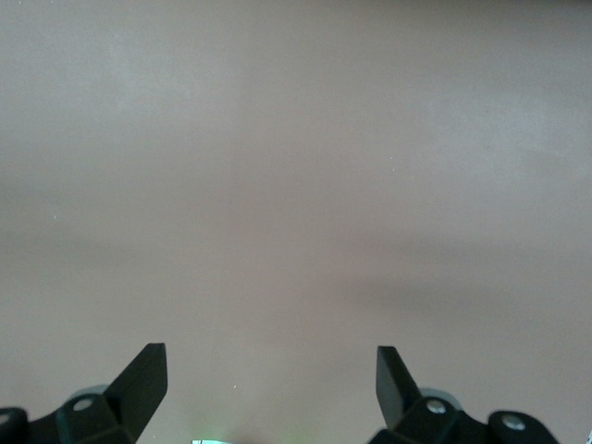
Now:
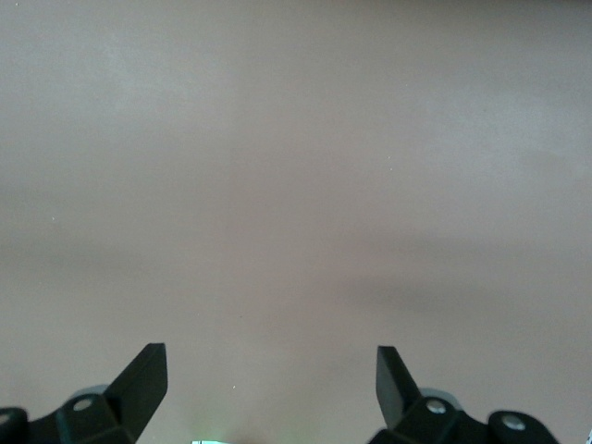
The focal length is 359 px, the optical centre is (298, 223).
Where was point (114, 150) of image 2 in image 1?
[116, 149]
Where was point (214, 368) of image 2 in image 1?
[215, 368]
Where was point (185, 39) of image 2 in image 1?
[188, 38]
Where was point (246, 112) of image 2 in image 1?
[249, 112]
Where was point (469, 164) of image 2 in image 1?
[471, 165]
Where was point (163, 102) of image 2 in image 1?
[165, 101]
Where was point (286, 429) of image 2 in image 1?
[286, 429]
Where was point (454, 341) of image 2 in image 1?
[455, 342]
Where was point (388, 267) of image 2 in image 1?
[389, 268]
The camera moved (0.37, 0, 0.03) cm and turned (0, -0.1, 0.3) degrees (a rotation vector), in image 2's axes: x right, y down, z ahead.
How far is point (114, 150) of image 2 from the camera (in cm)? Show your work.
Same point in image 1: (116, 149)
Lens distortion: small
Without the rotation = (116, 149) rotated by (0, 0.1, -0.3) degrees = (116, 150)
Shift in x = 116 - 114 = 2 px, too small to triangulate
Depth by eye ~ 56.0 cm
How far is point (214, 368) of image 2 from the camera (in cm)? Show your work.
Same point in image 1: (215, 368)
Lens distortion: small
Without the rotation = (215, 368) rotated by (0, 0.1, -0.3) degrees = (216, 368)
Shift in x = 216 - 214 = 2 px, too small to triangulate
Depth by eye ~ 64.7 cm
